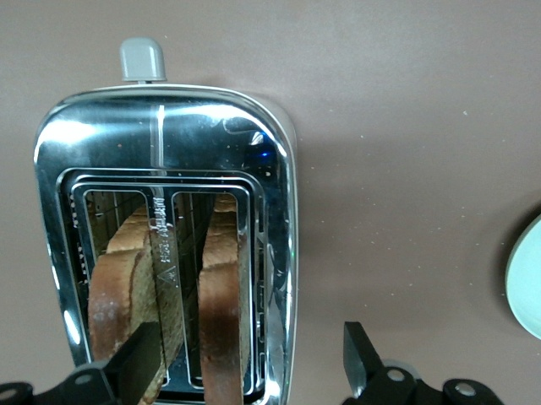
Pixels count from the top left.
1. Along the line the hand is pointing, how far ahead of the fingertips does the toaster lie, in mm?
16 millimetres.
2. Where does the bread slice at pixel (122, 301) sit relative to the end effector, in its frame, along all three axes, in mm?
61 millimetres left; 17 millimetres up; 8 millimetres back.
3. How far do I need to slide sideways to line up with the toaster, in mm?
50 millimetres left.
